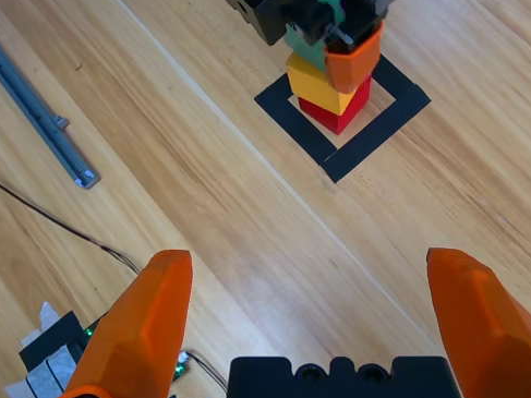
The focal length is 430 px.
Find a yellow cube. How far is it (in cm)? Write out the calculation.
Pixel: (311, 84)
Opposite edges: (286, 68), (346, 106)
Size in the image = sqrt((346 - 286)**2 + (106 - 68)**2) = 71 px
True size ~ 4.7 cm
Depth = focal length * true size / size in the image = 430 * 4.7 / 71 = 28.5 cm
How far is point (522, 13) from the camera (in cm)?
34.4
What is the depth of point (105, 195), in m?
0.36
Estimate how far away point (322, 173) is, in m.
0.34
